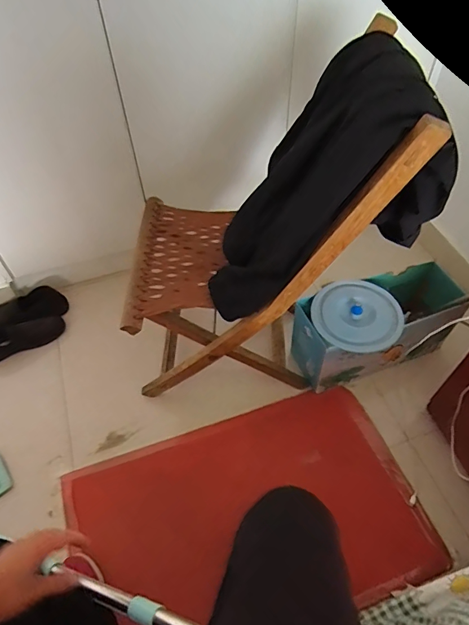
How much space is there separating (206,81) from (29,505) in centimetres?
108.3

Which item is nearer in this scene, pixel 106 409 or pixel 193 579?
pixel 193 579

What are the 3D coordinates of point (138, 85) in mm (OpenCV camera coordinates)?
(-218, -519, 981)

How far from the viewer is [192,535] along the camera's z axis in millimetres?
1001

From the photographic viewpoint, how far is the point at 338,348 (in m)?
0.996

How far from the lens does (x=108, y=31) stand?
846 millimetres

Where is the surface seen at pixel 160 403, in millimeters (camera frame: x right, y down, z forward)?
(-211, 261, 1229)

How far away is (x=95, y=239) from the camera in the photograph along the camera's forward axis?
4.339 ft

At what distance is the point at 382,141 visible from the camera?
1.795 ft

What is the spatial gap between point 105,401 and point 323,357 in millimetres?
589

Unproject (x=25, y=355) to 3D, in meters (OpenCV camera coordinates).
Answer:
(-0.617, 0.126, 1.272)

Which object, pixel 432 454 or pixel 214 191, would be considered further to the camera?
pixel 214 191

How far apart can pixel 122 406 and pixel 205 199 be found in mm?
619

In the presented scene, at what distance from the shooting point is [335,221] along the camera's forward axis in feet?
2.077

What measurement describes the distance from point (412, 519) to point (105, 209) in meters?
1.133

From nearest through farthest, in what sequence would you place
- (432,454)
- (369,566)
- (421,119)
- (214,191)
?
(421,119)
(369,566)
(432,454)
(214,191)

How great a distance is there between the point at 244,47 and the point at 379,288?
655mm

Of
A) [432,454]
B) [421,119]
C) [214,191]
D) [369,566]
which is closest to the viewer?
[421,119]

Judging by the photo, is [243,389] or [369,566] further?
[243,389]

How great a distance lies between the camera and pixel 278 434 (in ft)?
3.551

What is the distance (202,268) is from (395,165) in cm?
47.0

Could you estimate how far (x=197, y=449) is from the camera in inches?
42.54

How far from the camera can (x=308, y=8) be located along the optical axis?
953 mm
